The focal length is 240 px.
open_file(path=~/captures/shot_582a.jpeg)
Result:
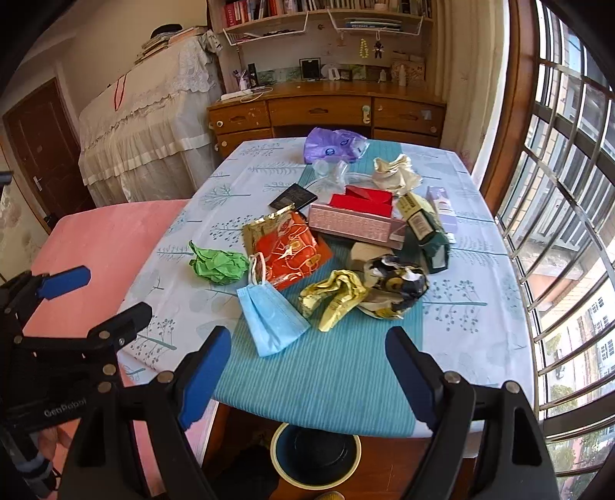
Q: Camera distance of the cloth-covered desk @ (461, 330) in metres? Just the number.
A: 0.243
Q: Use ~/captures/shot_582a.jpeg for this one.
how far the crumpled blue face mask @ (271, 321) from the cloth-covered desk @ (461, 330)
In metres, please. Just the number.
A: 0.237
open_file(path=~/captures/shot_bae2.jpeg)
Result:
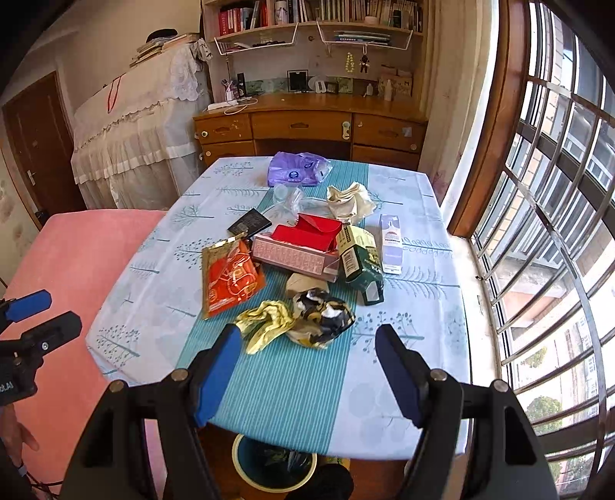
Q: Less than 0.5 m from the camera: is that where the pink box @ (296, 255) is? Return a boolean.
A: true
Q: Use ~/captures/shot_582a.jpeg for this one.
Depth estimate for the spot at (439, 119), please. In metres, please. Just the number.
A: 0.786
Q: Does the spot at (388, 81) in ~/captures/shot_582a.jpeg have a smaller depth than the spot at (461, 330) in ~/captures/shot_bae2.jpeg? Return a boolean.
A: false
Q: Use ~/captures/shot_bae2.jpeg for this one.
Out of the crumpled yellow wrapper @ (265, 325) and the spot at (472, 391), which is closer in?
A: spot at (472, 391)
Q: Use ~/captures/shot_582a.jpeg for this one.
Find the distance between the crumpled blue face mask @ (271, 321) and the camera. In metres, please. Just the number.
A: 0.260
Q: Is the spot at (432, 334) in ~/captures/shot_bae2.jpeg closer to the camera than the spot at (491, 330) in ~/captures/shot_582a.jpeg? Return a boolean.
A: false
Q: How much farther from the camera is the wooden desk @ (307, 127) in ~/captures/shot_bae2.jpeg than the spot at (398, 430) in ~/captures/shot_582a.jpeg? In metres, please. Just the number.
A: 0.771
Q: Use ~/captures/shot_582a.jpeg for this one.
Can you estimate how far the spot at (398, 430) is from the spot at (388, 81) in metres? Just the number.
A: 1.580
